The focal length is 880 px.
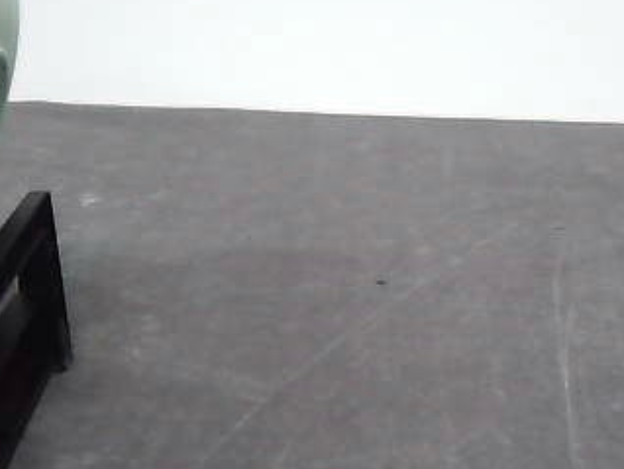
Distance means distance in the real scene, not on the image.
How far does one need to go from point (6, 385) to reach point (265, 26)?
0.44 meters

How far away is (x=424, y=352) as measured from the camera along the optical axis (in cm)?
40.5

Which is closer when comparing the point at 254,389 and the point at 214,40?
the point at 254,389

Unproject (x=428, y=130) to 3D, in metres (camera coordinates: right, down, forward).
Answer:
(0.091, -0.081, 0.695)

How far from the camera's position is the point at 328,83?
721mm

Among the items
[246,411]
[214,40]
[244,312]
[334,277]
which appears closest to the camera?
[246,411]

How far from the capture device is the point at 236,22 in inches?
27.76

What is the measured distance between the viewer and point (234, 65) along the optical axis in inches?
28.28

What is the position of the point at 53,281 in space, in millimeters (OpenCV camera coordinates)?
(-106, 20, 373)

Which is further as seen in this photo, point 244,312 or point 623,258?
point 623,258

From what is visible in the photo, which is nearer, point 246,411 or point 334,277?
point 246,411

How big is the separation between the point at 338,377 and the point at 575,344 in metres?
0.12

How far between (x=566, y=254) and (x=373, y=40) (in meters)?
0.28

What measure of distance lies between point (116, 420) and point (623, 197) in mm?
379

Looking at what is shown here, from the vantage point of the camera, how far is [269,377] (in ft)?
1.25

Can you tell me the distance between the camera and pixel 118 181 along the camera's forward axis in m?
0.58

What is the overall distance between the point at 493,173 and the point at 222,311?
10.35 inches

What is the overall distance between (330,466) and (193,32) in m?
0.46

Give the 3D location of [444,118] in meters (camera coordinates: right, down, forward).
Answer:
(0.108, -0.094, 0.728)

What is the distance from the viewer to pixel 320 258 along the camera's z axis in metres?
0.49

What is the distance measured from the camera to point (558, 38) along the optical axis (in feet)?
2.30

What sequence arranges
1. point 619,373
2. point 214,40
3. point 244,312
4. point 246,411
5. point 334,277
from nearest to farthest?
point 246,411
point 619,373
point 244,312
point 334,277
point 214,40

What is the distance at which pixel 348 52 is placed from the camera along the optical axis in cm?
71.0
